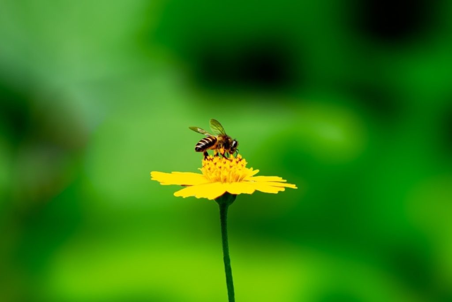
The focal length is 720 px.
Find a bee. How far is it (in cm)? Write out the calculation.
Pixel: (215, 140)
Opposite edges: (189, 127), (238, 150)
Apparent span = √((238 - 189)² + (150 - 127)²) = 54 px
Actual span ≈ 1.3 cm
Depth = focal length · actual span / apparent span = 720 · 1.3 / 54 = 17.3 cm
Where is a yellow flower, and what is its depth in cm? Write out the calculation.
Pixel: (221, 179)
Opposite edges: (152, 179), (294, 185)
Apparent span = √((294 - 152)² + (185 - 179)²) = 142 px
Actual span ≈ 2.9 cm
Depth = focal length · actual span / apparent span = 720 · 2.9 / 142 = 14.7 cm
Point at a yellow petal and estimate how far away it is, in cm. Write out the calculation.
Pixel: (179, 178)
Opposite edges: (150, 176), (208, 180)
Apparent span = √((208 - 150)² + (180 - 176)²) = 58 px
Actual span ≈ 1.1 cm
Depth = focal length · actual span / apparent span = 720 · 1.1 / 58 = 13.7 cm
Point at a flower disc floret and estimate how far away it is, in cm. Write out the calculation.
Pixel: (226, 169)
Opposite edges: (200, 168), (258, 170)
Apparent span = √((258 - 200)² + (170 - 168)²) = 58 px
Actual span ≈ 1.2 cm
Depth = focal length · actual span / apparent span = 720 · 1.2 / 58 = 14.9 cm
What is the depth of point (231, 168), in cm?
14.7
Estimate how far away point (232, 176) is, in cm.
14.6
